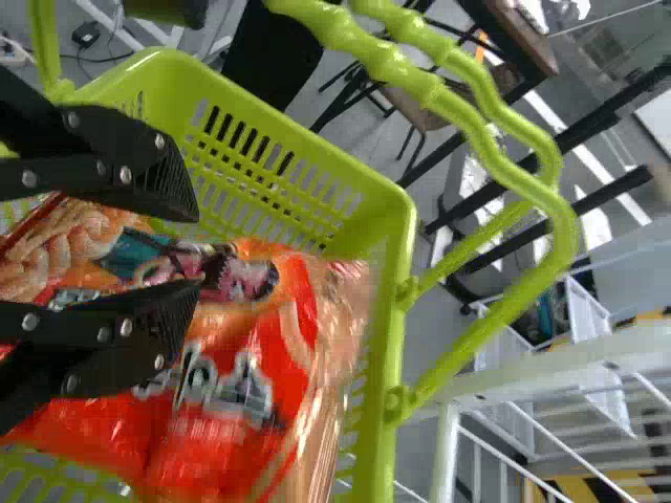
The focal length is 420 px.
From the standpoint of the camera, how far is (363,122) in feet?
7.09

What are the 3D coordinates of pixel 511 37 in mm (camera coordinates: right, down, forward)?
(388, -483, 930)

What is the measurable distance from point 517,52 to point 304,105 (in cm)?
121.2

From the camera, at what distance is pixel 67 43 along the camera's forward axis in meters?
1.30

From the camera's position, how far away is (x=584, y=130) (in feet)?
5.12

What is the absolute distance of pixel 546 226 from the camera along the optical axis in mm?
1762

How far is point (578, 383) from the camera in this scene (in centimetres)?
20.6

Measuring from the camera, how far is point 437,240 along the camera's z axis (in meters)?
2.06

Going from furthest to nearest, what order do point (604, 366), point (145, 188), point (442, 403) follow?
point (442, 403) > point (604, 366) > point (145, 188)

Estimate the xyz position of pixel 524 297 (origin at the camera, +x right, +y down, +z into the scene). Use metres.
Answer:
(0.071, 0.018, 0.158)

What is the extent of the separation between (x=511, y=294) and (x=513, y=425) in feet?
5.84

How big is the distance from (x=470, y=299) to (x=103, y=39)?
5.987 ft

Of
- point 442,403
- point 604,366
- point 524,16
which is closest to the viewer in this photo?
point 604,366

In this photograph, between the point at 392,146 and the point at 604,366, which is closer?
the point at 604,366

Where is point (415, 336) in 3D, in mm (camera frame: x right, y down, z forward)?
(309, 361, 1694)

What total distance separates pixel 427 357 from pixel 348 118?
1.22 metres

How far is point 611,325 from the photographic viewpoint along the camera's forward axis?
5.772ft

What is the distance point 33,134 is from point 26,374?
0.06 metres

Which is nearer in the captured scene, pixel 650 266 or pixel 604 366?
pixel 604 366

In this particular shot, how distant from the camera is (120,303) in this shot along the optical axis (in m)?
0.13

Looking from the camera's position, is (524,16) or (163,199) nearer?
(163,199)

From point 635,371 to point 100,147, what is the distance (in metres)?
0.24

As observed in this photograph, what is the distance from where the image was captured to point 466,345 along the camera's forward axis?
0.567 feet
